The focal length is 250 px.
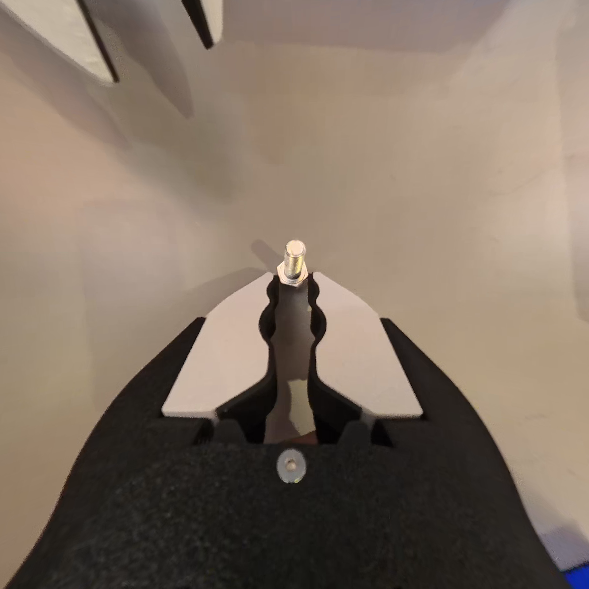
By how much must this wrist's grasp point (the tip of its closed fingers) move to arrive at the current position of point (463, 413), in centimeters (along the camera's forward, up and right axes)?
(-8.1, -4.0, 4.3)

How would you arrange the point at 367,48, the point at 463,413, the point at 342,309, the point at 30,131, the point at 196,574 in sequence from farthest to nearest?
the point at 367,48 > the point at 30,131 > the point at 342,309 > the point at 463,413 > the point at 196,574

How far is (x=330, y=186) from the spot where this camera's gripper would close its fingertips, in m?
0.066

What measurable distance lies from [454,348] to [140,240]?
0.211 metres

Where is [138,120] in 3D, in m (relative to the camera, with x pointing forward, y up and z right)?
(0.141, 0.100, -0.089)

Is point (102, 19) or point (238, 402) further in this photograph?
point (102, 19)

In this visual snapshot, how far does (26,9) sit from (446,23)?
23.5 centimetres

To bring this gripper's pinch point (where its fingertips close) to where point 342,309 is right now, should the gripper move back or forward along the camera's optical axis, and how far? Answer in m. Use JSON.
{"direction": "back", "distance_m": 0.045}

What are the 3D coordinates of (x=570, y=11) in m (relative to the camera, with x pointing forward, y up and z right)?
(0.186, 0.213, 0.208)

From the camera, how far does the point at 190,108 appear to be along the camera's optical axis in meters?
0.146

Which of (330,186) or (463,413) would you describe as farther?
(330,186)

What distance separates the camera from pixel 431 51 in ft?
0.556

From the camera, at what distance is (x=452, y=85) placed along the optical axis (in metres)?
0.171

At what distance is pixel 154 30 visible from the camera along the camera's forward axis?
0.143 metres

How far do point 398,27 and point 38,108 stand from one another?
0.738ft

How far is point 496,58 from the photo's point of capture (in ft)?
0.579

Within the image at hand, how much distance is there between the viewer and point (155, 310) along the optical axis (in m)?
0.142

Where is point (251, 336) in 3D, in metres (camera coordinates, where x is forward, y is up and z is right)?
(0.085, -0.014, -0.015)

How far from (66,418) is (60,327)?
0.162 ft

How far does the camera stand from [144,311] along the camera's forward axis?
0.141m

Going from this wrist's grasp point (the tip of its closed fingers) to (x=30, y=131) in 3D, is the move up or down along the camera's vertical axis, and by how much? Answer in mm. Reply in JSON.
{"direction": "up", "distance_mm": 78}

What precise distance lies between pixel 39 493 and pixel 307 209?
21.6 cm

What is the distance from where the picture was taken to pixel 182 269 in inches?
5.68

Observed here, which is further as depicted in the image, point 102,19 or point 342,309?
point 102,19

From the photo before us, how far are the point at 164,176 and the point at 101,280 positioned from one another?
0.226ft

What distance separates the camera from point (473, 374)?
0.171 m

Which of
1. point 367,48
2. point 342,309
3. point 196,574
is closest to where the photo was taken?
point 196,574
